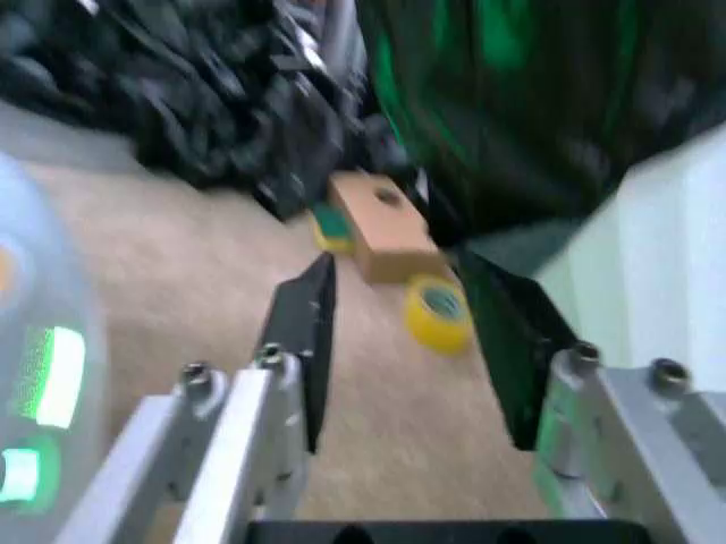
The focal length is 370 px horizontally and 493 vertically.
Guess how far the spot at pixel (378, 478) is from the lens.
Around 0.443 meters.
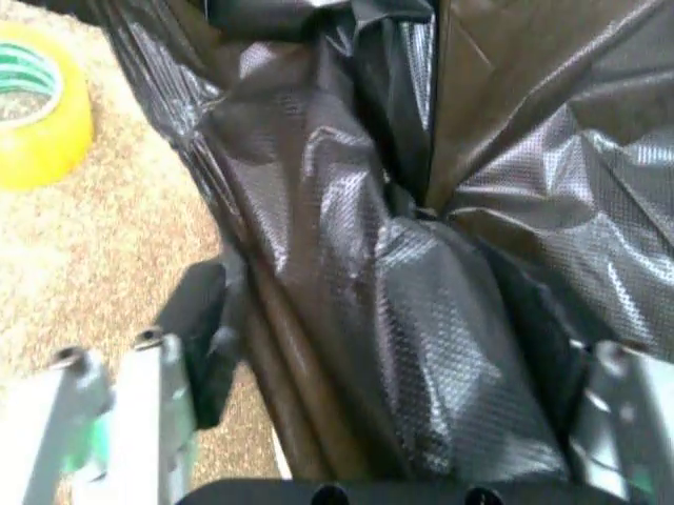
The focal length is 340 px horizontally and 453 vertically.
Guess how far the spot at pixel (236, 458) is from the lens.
Around 0.286 meters.
